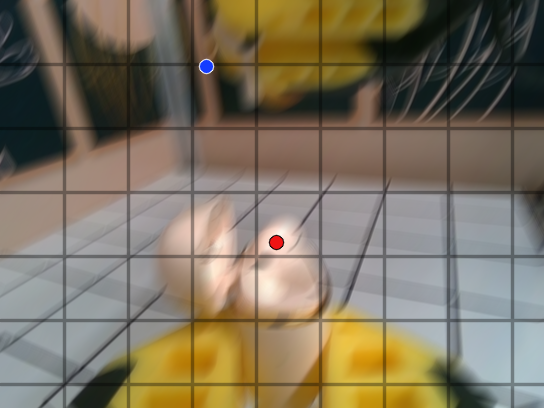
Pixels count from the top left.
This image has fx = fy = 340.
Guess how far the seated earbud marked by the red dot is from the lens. 9.4 cm.
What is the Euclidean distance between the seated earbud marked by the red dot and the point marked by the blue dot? 71.3 cm.
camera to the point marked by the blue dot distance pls 72.1 cm.
